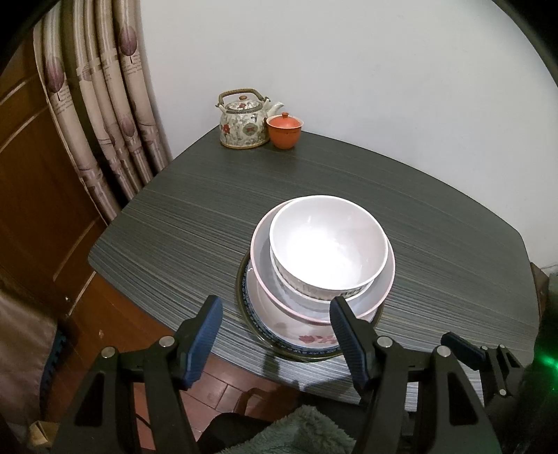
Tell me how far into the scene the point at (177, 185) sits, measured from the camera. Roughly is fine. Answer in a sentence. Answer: The point at (177, 185) sits 40 cm from the camera.
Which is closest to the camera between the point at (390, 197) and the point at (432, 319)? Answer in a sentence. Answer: Comparing the point at (390, 197) and the point at (432, 319), the smaller distance from the camera belongs to the point at (432, 319).
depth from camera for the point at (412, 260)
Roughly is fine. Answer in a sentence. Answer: The depth of the point at (412, 260) is 31 cm.
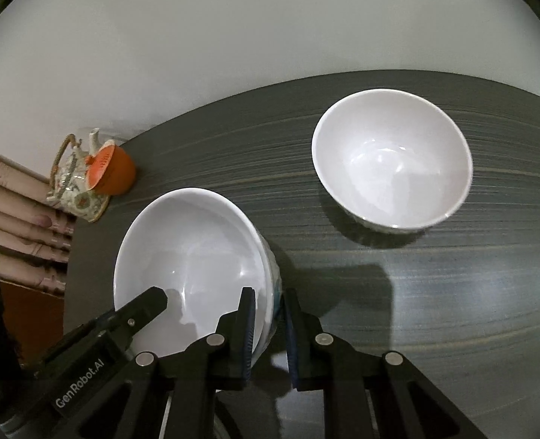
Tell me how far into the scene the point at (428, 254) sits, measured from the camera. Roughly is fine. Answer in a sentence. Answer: The point at (428, 254) sits 15 cm from the camera.
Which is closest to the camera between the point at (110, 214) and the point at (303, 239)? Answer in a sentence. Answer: Comparing the point at (110, 214) and the point at (303, 239), the smaller distance from the camera belongs to the point at (303, 239).
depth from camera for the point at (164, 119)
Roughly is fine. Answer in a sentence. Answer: The depth of the point at (164, 119) is 35 cm.
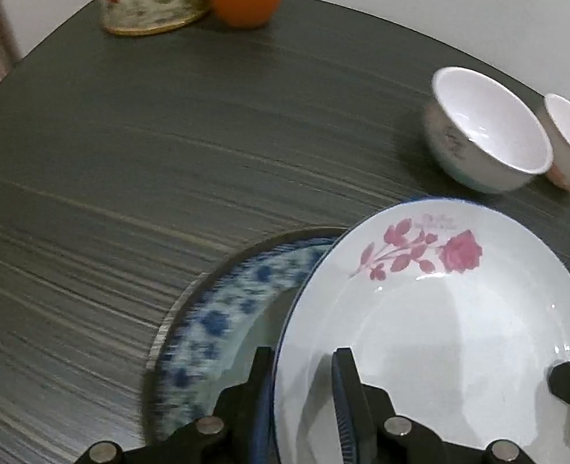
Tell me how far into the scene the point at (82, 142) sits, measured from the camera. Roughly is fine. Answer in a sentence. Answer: The point at (82, 142) sits 24 cm from the camera.
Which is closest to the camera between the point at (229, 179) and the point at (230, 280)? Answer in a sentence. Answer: Comparing the point at (229, 179) and the point at (230, 280), the smaller distance from the camera belongs to the point at (230, 280).
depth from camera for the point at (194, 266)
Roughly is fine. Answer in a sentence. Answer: The depth of the point at (194, 266) is 20 cm.
